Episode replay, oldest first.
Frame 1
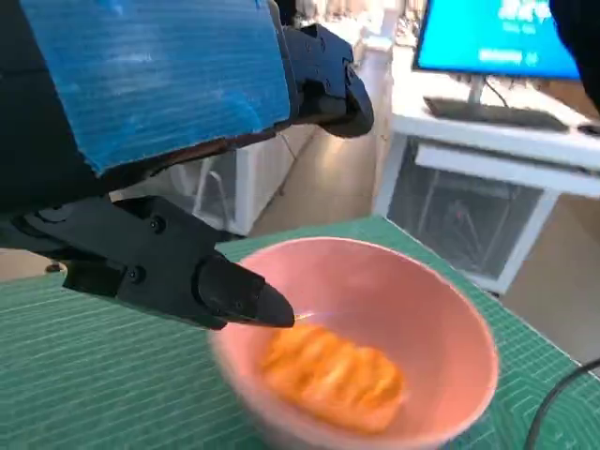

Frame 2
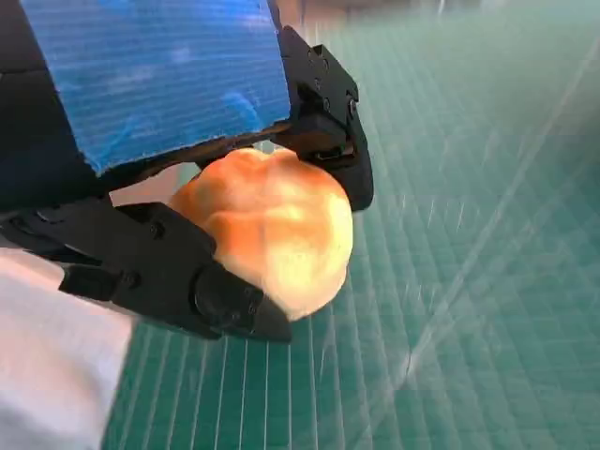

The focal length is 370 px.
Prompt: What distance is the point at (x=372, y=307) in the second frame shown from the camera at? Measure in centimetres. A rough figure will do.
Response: 16 centimeters or so.

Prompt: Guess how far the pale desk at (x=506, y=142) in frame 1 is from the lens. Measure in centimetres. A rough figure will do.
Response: Close to 91 centimeters.

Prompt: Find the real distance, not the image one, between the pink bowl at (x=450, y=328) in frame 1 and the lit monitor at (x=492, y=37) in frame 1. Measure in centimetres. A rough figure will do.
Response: Roughly 88 centimeters in a straight line.

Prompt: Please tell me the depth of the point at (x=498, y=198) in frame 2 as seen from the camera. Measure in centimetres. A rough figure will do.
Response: Roughly 19 centimeters from the viewpoint.

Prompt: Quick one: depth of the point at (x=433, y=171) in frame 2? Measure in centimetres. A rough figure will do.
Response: It's about 22 centimeters away.

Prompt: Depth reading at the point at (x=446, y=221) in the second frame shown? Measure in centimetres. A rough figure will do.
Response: Around 19 centimeters.

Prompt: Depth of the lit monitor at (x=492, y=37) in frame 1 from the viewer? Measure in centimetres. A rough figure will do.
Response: About 89 centimeters from the camera.

